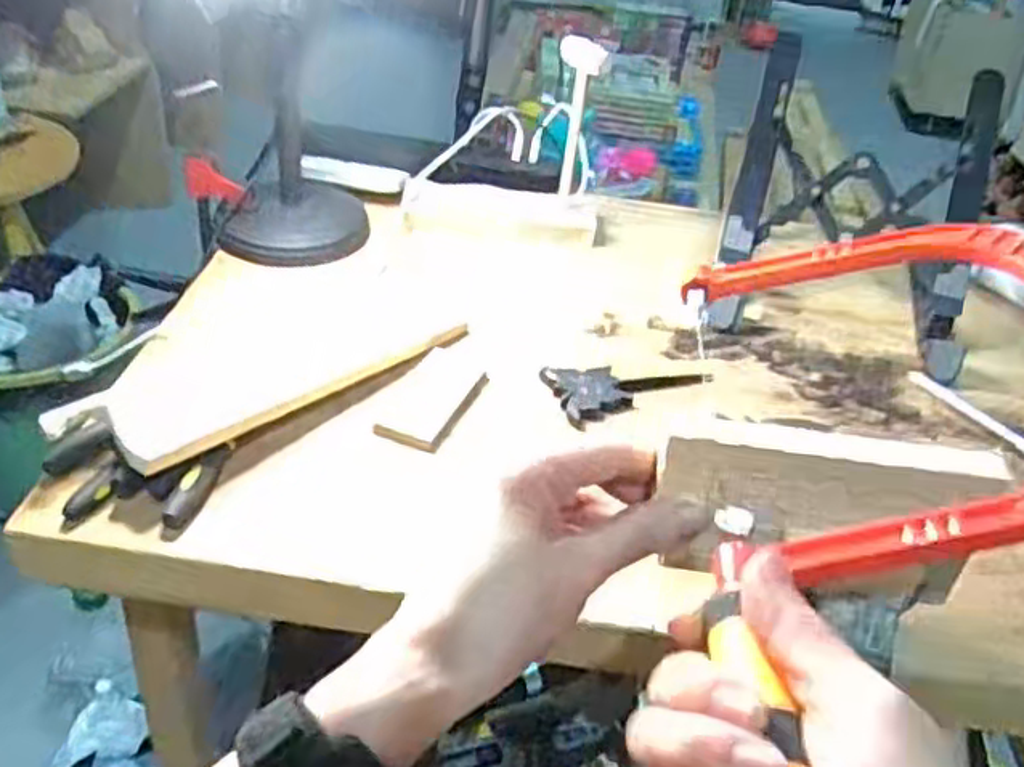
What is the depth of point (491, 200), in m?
0.640
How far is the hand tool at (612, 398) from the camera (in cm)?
56.8
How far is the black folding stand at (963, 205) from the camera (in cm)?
65.4
